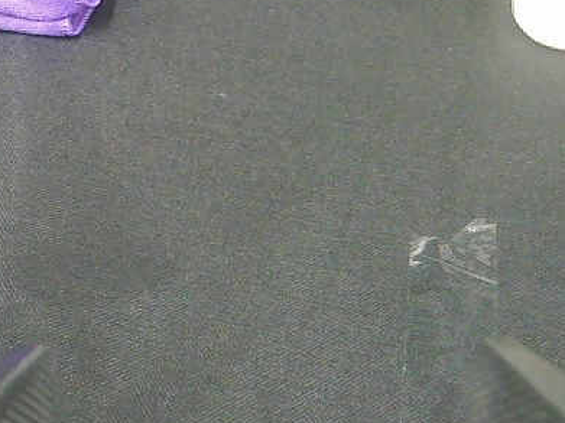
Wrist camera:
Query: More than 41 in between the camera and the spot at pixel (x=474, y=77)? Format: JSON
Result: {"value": false}
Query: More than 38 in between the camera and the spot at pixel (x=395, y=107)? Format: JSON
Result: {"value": false}
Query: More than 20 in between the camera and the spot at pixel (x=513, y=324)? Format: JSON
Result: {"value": false}
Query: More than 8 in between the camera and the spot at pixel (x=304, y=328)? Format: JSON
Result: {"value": true}
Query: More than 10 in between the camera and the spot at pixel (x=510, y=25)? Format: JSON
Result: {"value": true}
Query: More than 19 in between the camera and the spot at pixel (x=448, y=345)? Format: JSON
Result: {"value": false}
